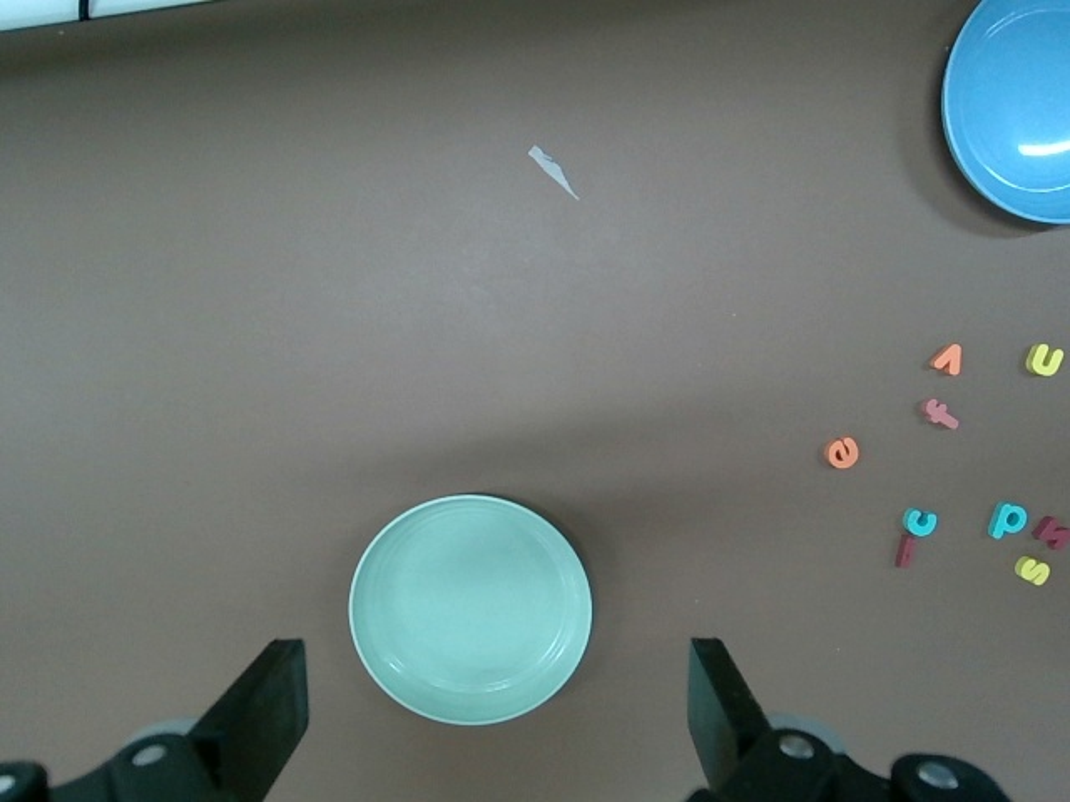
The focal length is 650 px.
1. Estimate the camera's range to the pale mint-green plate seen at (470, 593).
approx. 54.7 centimetres
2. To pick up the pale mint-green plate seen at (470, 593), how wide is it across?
approx. 19.7 centimetres
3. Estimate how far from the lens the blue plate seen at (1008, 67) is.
approx. 50.6 centimetres
